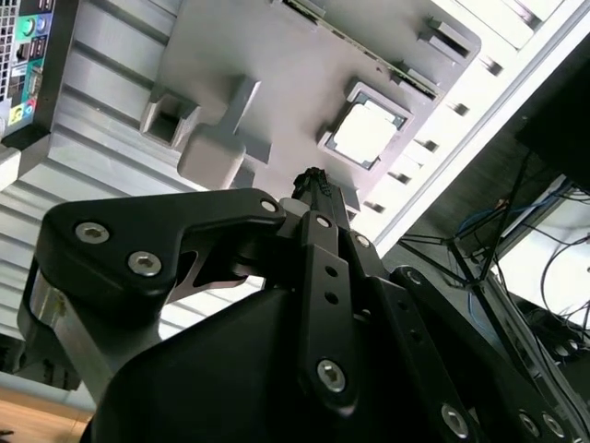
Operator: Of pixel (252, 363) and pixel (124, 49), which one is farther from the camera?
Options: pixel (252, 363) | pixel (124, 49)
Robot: pixel (124, 49)
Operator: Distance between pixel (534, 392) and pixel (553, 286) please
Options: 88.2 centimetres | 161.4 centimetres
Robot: 161.4 centimetres
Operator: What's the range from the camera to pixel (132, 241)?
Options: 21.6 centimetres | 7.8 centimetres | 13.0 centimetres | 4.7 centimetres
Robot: 7.8 centimetres
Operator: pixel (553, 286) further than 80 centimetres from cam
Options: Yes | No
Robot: Yes
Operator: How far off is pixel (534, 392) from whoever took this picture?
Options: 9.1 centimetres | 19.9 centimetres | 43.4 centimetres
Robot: 9.1 centimetres
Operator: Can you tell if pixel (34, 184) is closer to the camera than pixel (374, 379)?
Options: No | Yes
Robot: No
